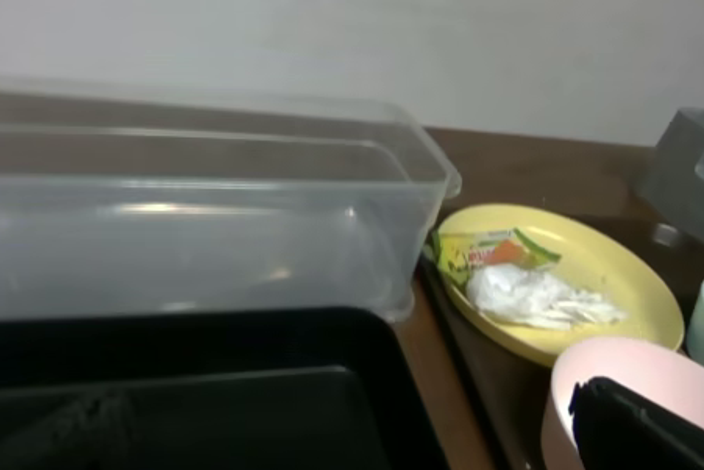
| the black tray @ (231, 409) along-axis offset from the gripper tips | 13 cm |
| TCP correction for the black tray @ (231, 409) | Left: 6 cm; down: 13 cm |
